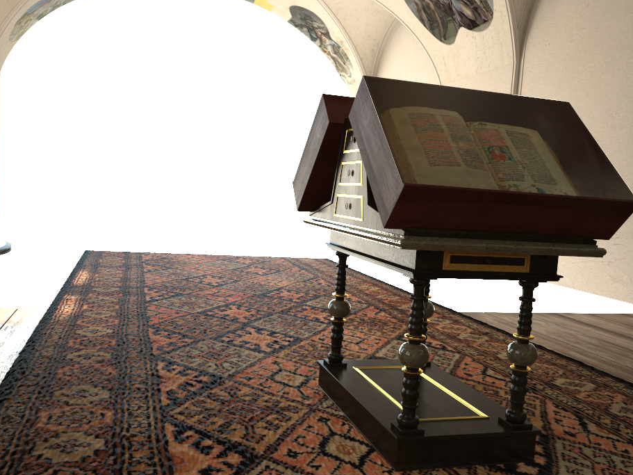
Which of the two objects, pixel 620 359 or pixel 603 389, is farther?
pixel 620 359

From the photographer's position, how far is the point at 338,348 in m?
4.18

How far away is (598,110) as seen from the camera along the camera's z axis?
33.4 feet

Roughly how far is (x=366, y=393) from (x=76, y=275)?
588cm

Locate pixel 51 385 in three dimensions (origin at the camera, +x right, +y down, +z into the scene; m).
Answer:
(-1.69, 0.94, 3.92)

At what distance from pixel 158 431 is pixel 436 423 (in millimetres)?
1490

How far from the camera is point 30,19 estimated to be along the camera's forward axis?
1768 cm

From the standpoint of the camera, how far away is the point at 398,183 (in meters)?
2.65

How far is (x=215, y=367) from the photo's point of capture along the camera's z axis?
4539 millimetres

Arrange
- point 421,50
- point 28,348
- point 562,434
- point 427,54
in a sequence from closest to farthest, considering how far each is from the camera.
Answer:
1. point 562,434
2. point 28,348
3. point 427,54
4. point 421,50

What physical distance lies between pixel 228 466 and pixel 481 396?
1.63 meters

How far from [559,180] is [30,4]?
17363 millimetres

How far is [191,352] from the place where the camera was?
4911 millimetres

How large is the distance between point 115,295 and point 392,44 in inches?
549

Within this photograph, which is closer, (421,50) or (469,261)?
(469,261)

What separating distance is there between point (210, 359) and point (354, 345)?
1.37 m

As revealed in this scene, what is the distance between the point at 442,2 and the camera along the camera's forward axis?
13.5 meters

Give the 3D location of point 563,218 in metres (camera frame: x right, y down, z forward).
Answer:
(1.18, -0.09, 2.95)

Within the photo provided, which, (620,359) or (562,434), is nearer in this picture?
(562,434)

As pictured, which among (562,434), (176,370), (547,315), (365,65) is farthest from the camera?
(365,65)

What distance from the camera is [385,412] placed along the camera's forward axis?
132 inches

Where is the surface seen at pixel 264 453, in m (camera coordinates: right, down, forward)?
(-0.27, 1.10, 3.14)

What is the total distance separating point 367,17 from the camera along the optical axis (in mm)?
18032
